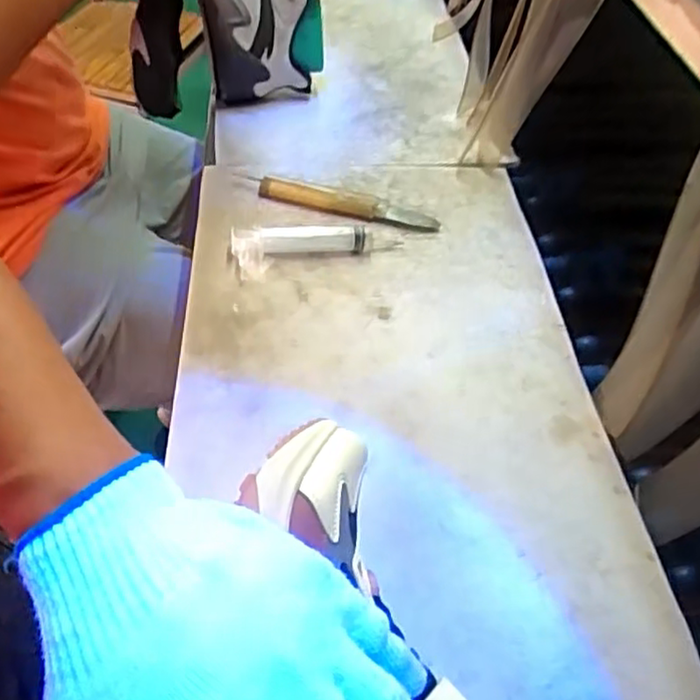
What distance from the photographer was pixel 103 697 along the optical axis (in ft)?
0.705

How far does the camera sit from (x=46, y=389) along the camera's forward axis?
281mm

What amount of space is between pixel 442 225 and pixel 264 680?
48.7cm

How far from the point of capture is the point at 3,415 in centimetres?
25.7

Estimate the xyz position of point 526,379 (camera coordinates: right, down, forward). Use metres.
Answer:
(0.128, 0.023, 0.513)

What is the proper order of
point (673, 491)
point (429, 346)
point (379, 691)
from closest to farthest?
point (379, 691), point (673, 491), point (429, 346)

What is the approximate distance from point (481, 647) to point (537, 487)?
0.384 feet

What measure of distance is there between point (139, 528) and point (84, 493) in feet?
0.083

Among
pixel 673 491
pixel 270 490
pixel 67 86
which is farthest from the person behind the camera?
pixel 67 86

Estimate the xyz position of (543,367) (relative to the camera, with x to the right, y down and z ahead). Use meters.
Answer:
(0.142, 0.015, 0.523)

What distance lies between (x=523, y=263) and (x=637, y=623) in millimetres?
319

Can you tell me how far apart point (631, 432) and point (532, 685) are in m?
0.194

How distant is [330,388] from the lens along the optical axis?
1.617ft

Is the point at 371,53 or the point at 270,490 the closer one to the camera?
the point at 270,490

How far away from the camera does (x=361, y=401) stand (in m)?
0.486

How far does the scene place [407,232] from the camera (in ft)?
2.046

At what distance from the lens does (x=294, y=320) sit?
54.4cm

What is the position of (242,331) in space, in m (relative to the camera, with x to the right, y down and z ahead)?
(-0.084, -0.014, 0.520)

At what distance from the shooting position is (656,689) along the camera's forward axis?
0.359m

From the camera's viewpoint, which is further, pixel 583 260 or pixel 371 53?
pixel 371 53

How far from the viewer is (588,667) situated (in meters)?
0.364

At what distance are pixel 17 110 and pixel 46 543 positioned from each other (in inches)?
23.23

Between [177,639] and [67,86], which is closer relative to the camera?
[177,639]
